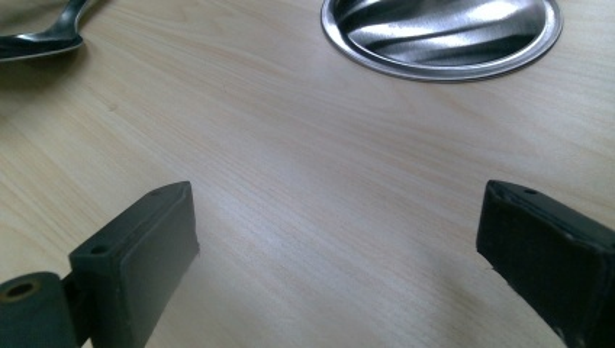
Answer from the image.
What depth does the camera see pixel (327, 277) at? Around 12.0 cm.
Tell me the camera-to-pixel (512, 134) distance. Somewhere near 14.6 cm.
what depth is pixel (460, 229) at Roughly 12.4 cm.
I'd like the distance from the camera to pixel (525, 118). The depth is 15.1 cm.
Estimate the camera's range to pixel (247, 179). 14.8 cm, roughly.
